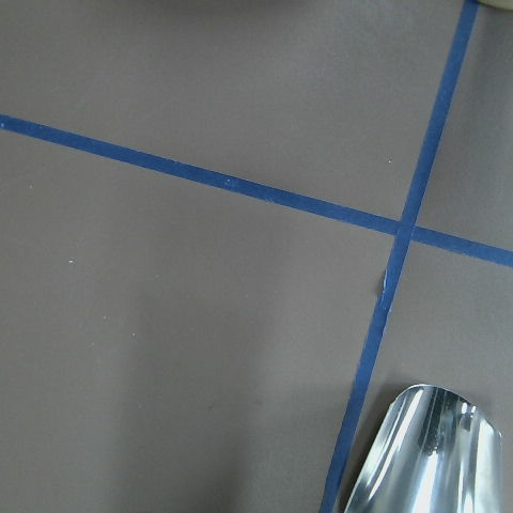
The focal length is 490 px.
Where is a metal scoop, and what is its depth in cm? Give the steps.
Position in the image: (431, 454)
Endpoints: (371, 448), (501, 448)
Size in pixels = 501 - 371 = 130 px
Actual size: about 8.3 cm
Distance = focal length * actual size / size in pixels = 490 * 8.3 / 130 = 31.3 cm
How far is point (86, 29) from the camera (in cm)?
33.9
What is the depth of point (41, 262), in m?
0.343
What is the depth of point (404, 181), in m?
0.327
